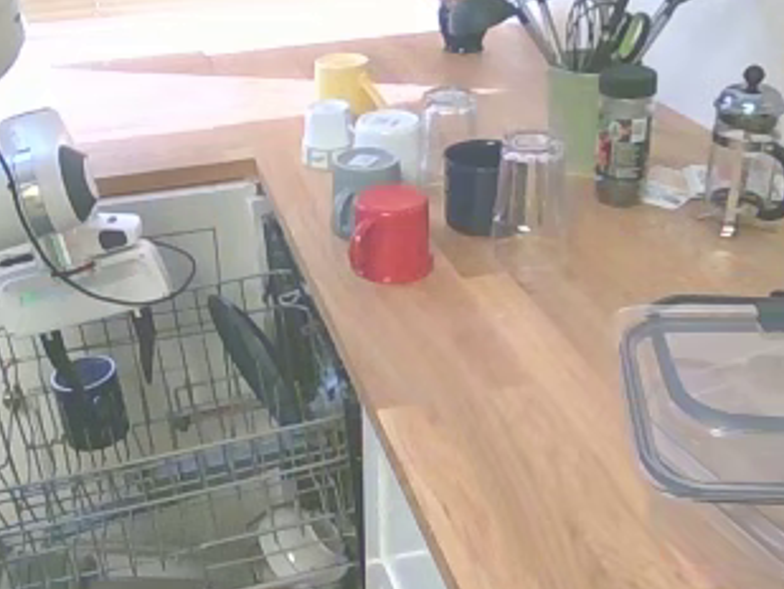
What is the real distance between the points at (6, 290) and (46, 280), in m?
0.049
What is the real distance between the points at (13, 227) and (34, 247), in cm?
11.4
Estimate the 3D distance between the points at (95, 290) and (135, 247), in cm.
7.4
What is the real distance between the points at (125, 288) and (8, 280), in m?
0.136
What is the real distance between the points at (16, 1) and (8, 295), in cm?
42.0
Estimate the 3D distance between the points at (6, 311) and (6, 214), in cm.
19.6
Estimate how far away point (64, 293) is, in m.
1.166
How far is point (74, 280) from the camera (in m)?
1.165
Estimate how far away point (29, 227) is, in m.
1.029
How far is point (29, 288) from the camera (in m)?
1.165
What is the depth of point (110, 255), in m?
1.146
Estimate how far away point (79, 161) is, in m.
1.050
